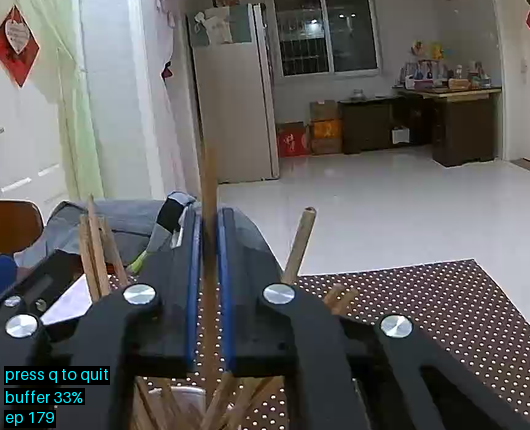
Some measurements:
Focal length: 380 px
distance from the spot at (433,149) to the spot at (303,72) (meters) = 1.89
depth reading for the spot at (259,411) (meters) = 0.33
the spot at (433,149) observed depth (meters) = 3.58
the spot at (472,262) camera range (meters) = 0.54
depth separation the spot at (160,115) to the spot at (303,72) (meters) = 2.17
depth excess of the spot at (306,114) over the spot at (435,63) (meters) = 0.66
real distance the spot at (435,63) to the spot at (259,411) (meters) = 4.57
